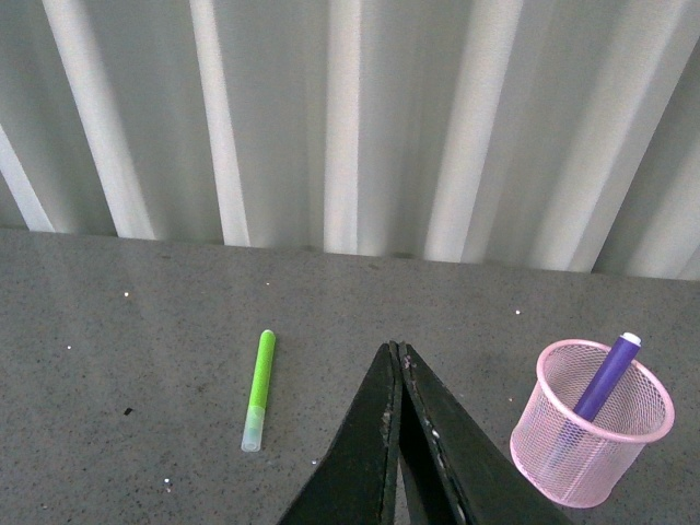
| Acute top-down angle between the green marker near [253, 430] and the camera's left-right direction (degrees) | 88 |
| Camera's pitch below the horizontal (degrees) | 33 |
